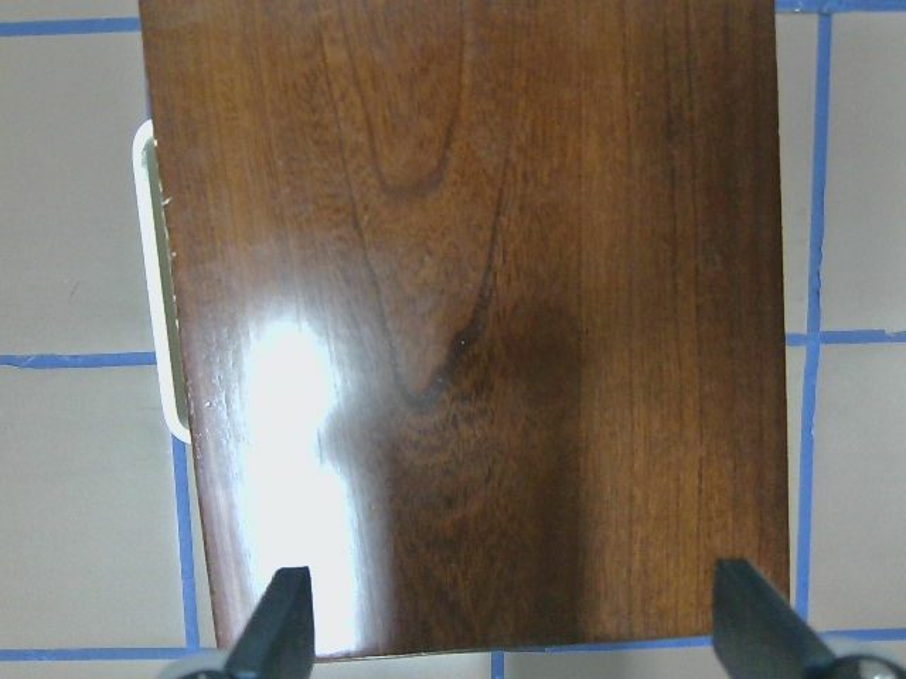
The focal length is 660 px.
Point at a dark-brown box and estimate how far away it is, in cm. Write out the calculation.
Pixel: (467, 310)
Edges: (183, 330), (781, 312)
Apparent span = √((781 - 183)² + (330 - 312)²) = 598 px
Real span ≈ 25.7 cm
Distance = focal length × real span / apparent span = 660 × 25.7 / 598 = 28.4 cm
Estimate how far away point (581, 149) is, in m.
0.28
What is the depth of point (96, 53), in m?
0.47
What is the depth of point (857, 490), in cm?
50.7
